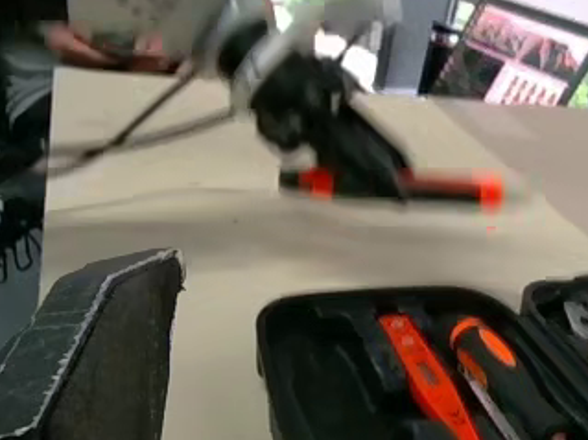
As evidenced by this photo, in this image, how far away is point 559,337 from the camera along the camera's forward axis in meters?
0.360

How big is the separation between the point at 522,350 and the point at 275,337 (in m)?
0.125

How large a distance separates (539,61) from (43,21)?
34.52 inches

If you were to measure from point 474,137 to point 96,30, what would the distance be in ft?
1.520

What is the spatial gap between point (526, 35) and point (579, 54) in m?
0.116

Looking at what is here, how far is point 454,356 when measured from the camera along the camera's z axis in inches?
13.91

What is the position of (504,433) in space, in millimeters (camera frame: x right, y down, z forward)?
(90, 92, 302)

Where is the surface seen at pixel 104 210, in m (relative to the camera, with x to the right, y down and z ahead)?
(-0.119, -0.006, 0.474)

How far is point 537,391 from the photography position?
32.2 cm

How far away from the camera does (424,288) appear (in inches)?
14.97

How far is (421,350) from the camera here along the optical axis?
344 mm

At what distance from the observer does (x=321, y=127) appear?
411mm

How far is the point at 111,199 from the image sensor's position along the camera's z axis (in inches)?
19.19

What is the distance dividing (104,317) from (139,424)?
0.61 inches

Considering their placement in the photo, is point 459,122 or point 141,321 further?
point 459,122

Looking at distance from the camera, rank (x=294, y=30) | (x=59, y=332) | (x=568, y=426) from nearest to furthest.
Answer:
(x=59, y=332) → (x=568, y=426) → (x=294, y=30)

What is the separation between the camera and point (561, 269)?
1.601ft

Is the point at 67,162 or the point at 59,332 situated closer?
the point at 59,332

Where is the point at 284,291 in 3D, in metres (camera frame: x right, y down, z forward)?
(-0.005, 0.041, 0.419)

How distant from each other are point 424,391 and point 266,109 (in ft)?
0.579

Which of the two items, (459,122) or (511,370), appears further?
(459,122)

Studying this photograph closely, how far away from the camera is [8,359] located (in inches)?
2.60

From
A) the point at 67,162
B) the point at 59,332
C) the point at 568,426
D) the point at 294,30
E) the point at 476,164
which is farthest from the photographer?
the point at 476,164
